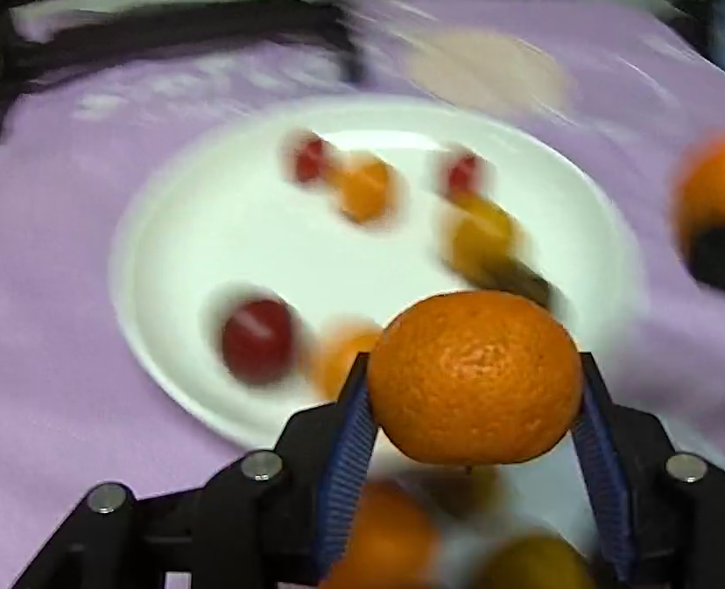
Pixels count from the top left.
1. Along the viewing direction, how far away is the spot at pixel column 10, row 262? [meters]
0.277 m
2. From this vantage point, how far off is the spot at pixel column 152, row 172? [meters]
0.336 m
3. Can you see whether the spot at pixel column 314, row 253 or the spot at pixel column 143, row 494 is farther from the camera?
The spot at pixel column 314, row 253
